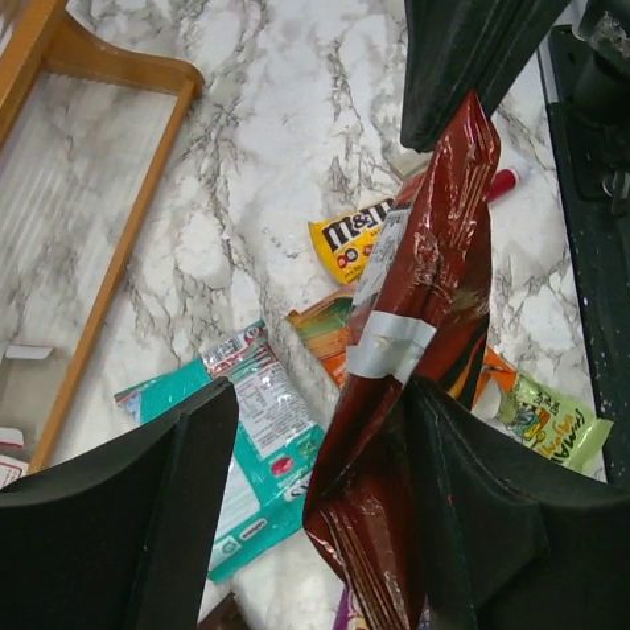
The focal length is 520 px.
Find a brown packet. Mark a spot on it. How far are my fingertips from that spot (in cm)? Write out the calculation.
Where the fingertips would meet: at (319, 388), depth ≈ 14.9 cm
Brown packet: at (420, 317), depth ≈ 11.3 cm
Forward = object depth − fingertip depth = 11.3 − 14.9 = -3.6 cm
Right of the fingertips ≈ 2.4 cm
Down from the fingertips ≈ -2.0 cm
Distance = √(forward² + right² + down²) = √((-3.6)² + 2.4² + (-2.0)²) = 4.8 cm
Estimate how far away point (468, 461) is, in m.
0.085
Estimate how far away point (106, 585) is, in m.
0.068
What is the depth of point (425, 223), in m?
0.114
